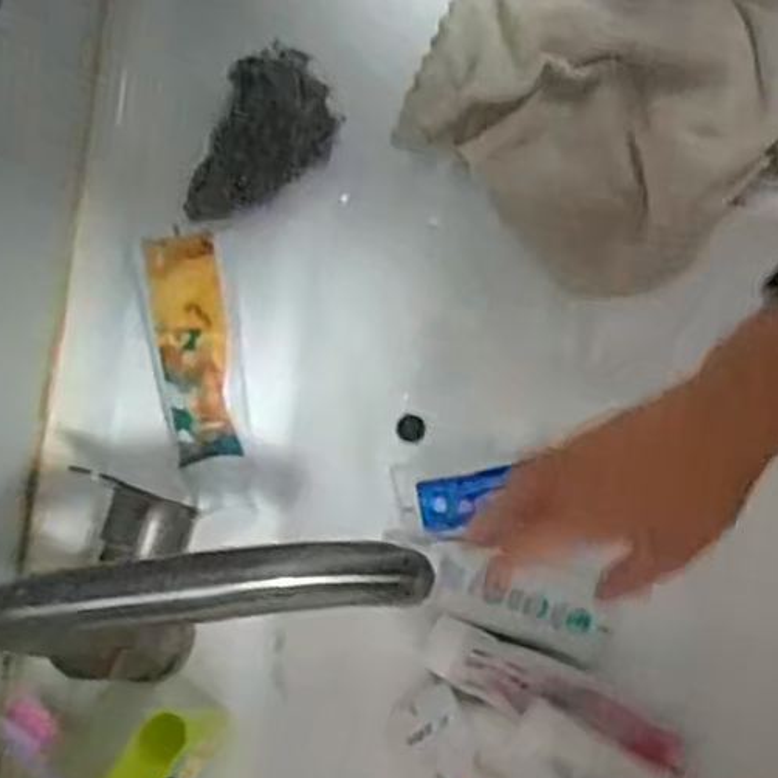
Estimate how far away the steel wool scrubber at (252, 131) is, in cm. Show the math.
Opposite edges: (278, 41), (215, 221)
Actual size ≈ 10.8 cm
Size in the image = √((278 − 215)² + (221 − 41)²) = 191 px
Focal length ≈ 1030 px
Depth = focal length × actual size ÷ size in the image = 1030 × 10.8 ÷ 191 = 58.2 cm
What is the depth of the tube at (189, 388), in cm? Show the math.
Opposite edges: (174, 231), (221, 508)
Actual size ≈ 15.3 cm
Size in the image = √((221 − 174)² + (508 − 231)²) = 281 px
Depth = focal length × actual size ÷ size in the image = 1030 × 15.3 ÷ 281 = 56.1 cm
